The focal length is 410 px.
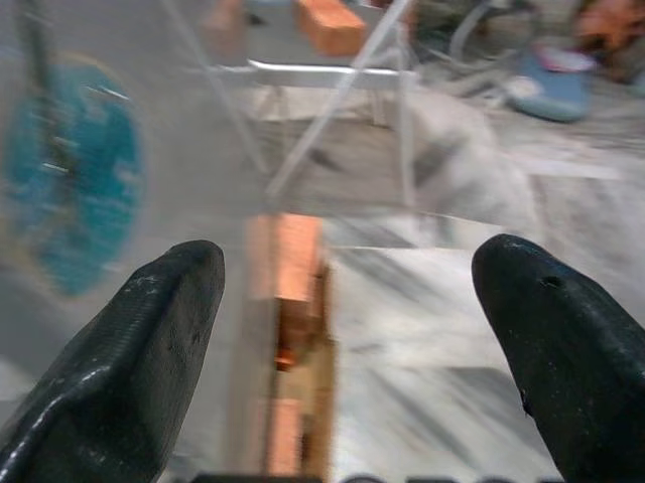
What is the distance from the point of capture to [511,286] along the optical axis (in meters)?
0.09

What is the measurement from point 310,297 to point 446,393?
34.9 cm

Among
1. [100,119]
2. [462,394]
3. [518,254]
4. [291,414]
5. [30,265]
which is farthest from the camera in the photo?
[462,394]

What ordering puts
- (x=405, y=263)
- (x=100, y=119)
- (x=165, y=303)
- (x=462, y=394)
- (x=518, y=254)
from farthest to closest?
1. (x=405, y=263)
2. (x=462, y=394)
3. (x=100, y=119)
4. (x=518, y=254)
5. (x=165, y=303)

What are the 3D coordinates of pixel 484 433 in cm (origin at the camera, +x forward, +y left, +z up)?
(78.6, -30.7, -37.1)

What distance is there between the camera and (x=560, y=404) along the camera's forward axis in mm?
69

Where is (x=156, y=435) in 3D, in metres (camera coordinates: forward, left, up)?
(0.065, 0.027, -0.031)

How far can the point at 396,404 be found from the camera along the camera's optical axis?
2.666 ft

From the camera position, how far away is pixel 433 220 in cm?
113.0

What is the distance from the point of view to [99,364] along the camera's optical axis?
5.6cm

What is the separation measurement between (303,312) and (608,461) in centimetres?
71.3

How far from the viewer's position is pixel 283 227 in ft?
2.75

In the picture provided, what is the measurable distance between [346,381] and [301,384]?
9.1cm

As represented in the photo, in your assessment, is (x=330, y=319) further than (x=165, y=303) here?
Yes

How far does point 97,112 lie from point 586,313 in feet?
0.49

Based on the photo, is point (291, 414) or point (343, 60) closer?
point (291, 414)

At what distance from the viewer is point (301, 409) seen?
0.79 meters

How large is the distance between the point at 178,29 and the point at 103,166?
0.13 metres

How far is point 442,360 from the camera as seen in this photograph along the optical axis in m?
0.87

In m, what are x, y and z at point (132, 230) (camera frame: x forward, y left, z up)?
(0.167, 0.078, 0.004)

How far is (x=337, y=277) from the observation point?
0.99m

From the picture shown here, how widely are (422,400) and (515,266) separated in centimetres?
81.3
